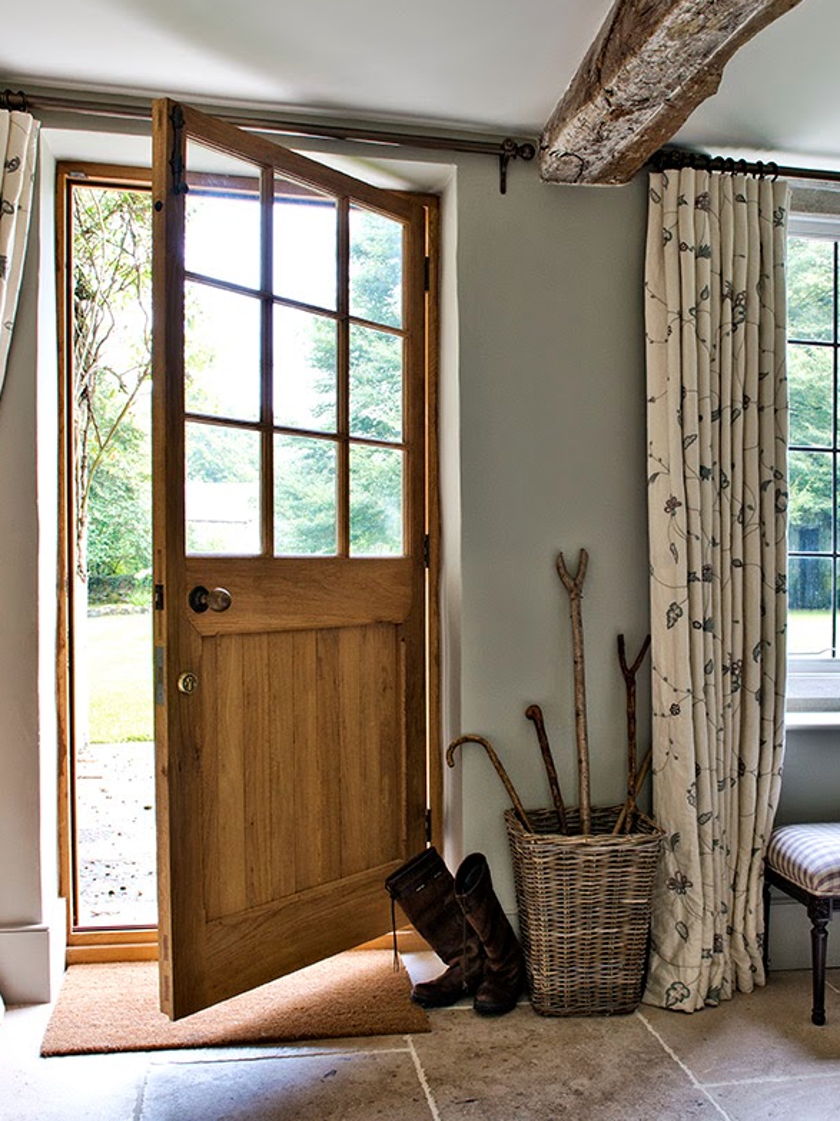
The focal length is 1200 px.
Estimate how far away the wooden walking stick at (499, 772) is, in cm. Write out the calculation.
Edge pixels: (445, 753), (531, 826)
True size ≈ 31.8 cm
Apparent size = √((531 − 445)² + (826 − 753)²) = 113 px
Distance = focal length × true size ÷ apparent size = 1200 × 31.8 ÷ 113 = 337.7 cm
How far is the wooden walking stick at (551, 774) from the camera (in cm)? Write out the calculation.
Edge pixels: (530, 704), (562, 832)
True size ≈ 37.3 cm
Apparent size = √((562 − 530)² + (832 − 704)²) = 132 px
Distance = focal length × true size ÷ apparent size = 1200 × 37.3 ÷ 132 = 339.1 cm
